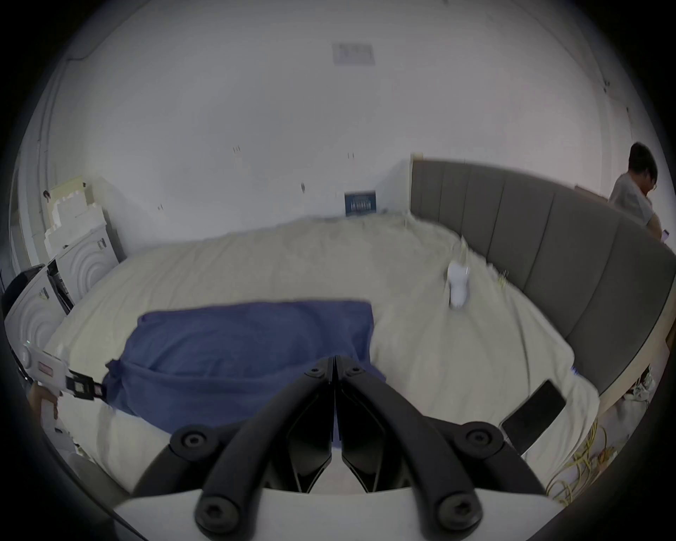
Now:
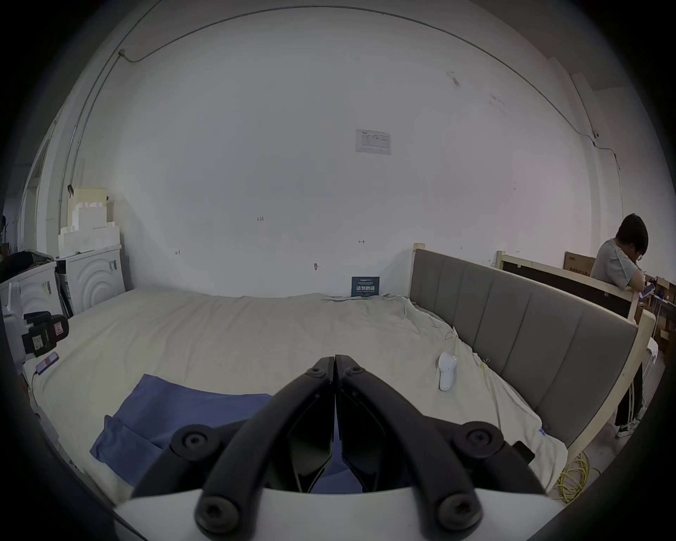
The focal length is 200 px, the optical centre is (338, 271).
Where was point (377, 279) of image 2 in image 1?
[373, 194]
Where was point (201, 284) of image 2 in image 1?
[188, 231]
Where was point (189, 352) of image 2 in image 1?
[171, 298]
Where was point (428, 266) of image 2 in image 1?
[427, 176]
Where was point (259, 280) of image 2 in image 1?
[245, 213]
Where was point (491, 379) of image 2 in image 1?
[511, 298]
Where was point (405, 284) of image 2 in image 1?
[404, 196]
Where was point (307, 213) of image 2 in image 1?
[286, 132]
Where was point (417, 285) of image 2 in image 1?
[417, 196]
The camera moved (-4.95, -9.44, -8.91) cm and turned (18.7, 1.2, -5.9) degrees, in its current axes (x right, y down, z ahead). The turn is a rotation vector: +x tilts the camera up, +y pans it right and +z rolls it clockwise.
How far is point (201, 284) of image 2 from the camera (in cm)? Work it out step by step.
Match in image 1: (188, 231)
Lens distortion: too large to triangulate
Estimated depth ≈ 116.2 cm
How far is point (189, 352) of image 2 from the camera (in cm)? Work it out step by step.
Match in image 1: (171, 298)
Lens distortion: too large to triangulate
Estimated depth ≈ 52.1 cm
